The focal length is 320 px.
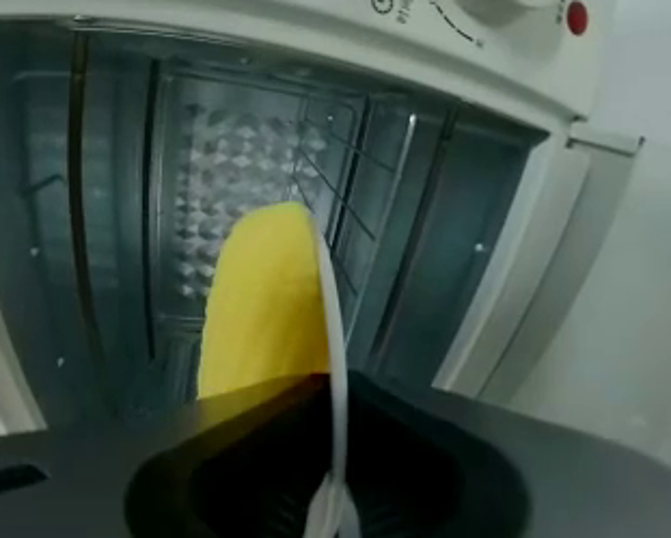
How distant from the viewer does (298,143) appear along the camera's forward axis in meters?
0.336

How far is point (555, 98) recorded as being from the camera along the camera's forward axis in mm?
104

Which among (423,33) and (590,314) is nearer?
(423,33)

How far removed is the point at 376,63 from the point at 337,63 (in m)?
0.013

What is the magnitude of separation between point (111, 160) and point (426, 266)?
0.338 m

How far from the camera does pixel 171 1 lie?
0.062 m

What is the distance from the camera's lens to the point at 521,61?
3.63 inches

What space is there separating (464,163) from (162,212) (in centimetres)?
34.2

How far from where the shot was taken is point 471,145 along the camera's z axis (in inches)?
6.59

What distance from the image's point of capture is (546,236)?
0.467ft

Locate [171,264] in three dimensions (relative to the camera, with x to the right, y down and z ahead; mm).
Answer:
(-215, -1, 404)

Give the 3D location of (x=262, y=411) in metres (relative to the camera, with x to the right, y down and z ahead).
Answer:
(-0.018, 0.036, 0.080)

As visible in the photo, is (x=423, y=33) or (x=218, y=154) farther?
(x=218, y=154)

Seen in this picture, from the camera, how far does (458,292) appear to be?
190mm

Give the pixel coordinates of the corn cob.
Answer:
(264, 297)

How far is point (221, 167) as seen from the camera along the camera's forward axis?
338 millimetres

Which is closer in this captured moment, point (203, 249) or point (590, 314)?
point (590, 314)

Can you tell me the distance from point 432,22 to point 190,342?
475mm
